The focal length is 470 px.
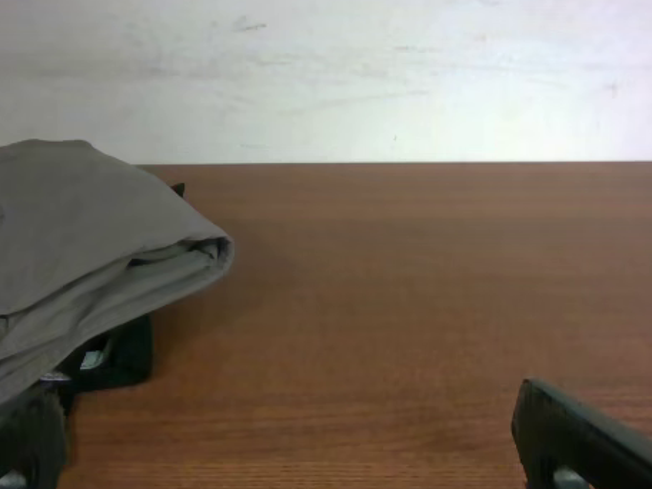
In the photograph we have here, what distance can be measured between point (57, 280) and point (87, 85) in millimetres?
389

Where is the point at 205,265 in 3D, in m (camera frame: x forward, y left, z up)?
(0.312, 0.083, -0.014)

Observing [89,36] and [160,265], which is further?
[89,36]

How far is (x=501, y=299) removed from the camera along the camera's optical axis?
0.399 metres

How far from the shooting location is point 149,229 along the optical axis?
302 millimetres

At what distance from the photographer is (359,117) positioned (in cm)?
60.7

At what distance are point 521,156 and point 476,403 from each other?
17.43 inches

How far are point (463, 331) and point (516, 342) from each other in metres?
0.038

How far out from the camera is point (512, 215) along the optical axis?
20.60 inches

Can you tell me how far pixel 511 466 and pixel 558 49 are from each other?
20.14 inches

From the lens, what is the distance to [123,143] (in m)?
0.602

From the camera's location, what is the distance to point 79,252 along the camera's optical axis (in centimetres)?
28.4

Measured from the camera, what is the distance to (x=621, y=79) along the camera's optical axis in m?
0.605

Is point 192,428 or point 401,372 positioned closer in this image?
point 192,428

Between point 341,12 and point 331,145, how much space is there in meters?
0.161

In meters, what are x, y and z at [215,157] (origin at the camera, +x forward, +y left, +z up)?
(0.621, 0.151, 0.117)

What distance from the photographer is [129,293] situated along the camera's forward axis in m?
0.289

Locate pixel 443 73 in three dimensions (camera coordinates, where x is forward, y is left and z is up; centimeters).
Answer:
(58.6, -14.5, 21.2)

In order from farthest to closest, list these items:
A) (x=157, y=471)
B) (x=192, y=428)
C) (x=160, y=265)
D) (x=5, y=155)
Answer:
(x=5, y=155) → (x=160, y=265) → (x=192, y=428) → (x=157, y=471)

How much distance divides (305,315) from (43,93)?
46.2 cm

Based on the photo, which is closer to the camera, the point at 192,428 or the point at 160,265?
the point at 192,428

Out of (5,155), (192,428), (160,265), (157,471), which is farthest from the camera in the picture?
(5,155)

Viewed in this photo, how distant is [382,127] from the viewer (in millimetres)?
616
